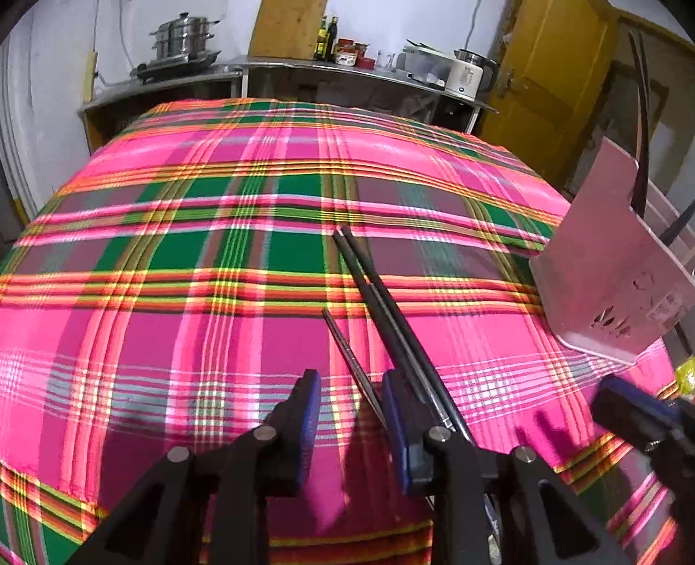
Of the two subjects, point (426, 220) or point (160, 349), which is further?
point (426, 220)

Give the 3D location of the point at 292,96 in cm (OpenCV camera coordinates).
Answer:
(-26.0, -90.0, 117.1)

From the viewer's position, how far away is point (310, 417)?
0.089m

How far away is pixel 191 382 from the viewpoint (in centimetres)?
11.0

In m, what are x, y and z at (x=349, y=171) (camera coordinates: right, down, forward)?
(0.002, -0.100, 0.248)

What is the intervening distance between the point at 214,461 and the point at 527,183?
506mm

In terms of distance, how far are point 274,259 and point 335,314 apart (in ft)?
0.169

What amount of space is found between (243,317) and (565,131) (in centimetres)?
201.3

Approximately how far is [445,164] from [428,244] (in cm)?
18.1

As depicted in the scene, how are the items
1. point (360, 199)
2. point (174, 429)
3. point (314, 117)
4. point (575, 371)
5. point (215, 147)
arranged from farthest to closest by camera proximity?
point (314, 117)
point (215, 147)
point (360, 199)
point (575, 371)
point (174, 429)

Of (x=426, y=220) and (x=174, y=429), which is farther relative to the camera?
(x=426, y=220)

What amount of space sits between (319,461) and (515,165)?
1.862 ft

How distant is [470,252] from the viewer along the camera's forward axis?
8.18 inches

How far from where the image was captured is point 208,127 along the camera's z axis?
0.306 metres

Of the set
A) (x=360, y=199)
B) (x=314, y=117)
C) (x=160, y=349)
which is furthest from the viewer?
(x=314, y=117)

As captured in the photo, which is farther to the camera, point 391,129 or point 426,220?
point 391,129

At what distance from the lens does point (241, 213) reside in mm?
189

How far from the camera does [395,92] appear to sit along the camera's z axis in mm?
1242

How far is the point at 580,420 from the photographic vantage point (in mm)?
122

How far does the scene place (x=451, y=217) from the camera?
235 mm

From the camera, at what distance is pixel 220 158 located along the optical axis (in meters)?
0.244

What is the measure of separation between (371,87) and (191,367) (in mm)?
1517

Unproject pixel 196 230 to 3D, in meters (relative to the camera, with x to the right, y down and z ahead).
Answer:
(-0.100, -0.036, 0.173)
